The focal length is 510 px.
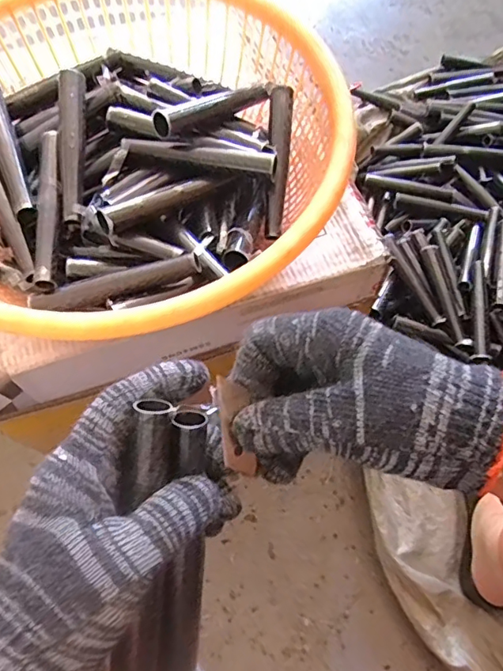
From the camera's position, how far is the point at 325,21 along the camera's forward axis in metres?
1.095

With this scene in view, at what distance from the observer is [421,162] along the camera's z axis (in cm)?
84.9

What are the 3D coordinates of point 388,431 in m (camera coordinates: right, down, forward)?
(0.057, 0.040, 0.212)

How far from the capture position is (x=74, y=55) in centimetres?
55.6

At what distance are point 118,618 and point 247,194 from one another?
0.393 metres

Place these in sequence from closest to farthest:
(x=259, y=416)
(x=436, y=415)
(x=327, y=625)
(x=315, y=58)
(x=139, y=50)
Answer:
1. (x=436, y=415)
2. (x=259, y=416)
3. (x=315, y=58)
4. (x=139, y=50)
5. (x=327, y=625)

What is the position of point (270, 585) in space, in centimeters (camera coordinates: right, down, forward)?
(2.5, 32.5, 66.2)

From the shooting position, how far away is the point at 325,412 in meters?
0.222

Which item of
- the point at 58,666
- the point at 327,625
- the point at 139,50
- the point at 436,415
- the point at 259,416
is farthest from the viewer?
the point at 327,625

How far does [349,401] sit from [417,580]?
521mm

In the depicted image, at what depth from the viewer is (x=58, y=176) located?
0.452 m

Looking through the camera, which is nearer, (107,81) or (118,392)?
(118,392)

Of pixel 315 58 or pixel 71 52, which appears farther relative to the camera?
pixel 71 52

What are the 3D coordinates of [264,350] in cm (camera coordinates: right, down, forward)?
(0.6, 0.7, 24.4)

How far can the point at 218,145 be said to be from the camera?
1.559ft

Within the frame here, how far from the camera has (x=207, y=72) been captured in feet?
1.854

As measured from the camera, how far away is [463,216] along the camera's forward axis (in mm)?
820

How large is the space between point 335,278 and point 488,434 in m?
0.321

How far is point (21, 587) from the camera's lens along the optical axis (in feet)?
0.610

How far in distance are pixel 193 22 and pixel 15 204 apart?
27.3 cm

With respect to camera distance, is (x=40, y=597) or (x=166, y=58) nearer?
(x=40, y=597)

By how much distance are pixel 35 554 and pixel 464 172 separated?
86.0 centimetres

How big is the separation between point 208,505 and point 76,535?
0.182 feet
